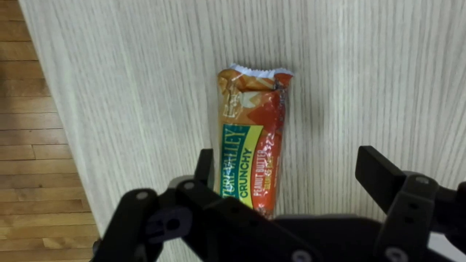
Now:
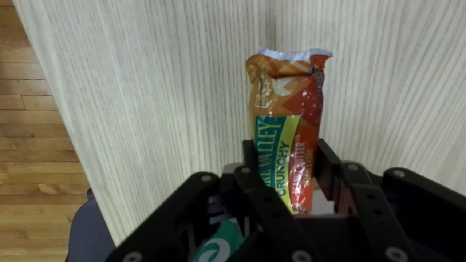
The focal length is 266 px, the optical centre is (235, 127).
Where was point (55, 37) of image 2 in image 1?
[74, 78]
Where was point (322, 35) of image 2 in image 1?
[360, 63]
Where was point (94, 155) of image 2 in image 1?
[109, 207]
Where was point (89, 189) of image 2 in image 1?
[95, 242]
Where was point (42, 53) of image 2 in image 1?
[59, 96]
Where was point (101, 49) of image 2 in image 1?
[122, 88]
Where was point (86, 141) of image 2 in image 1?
[100, 190]
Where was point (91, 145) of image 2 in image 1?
[106, 194]
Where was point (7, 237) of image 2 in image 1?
out of view
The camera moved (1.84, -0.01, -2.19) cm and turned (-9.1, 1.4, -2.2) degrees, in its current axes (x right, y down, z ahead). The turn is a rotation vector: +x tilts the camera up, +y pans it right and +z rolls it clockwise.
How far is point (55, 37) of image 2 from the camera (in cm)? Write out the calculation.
In image 1: (74, 78)
Lens distortion: small
Without the rotation = (74, 78) rotated by (9.1, -1.4, 2.2) degrees = (60, 25)
Disparity in y = 25 - 37 = -12 px
Pixels from centre = 25 - 127 = -102 px
Depth = (focal length × move down - pixels from centre × move ahead) / disparity = (266 × (-0.01) - (-102) × (-2.19)) / (-12) = (-2.66 - 223.38) / (-12) = -226.04 / (-12) = 18.8 cm
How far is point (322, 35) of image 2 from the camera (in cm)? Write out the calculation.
In image 1: (360, 63)
Lens distortion: small
Without the rotation = (360, 63) rotated by (9.1, -1.4, 2.2) degrees = (362, 22)
Disparity in x = 362 - 322 = 40 px
Pixels from centre = 362 - 235 = 127 px
Depth = (focal length × move right - pixels from centre × move ahead) / disparity = (266 × 1.84 - 127 × (-2.19)) / 40 = (489.44 - (-278.13)) / 40 = 767.57 / 40 = 19.2 cm
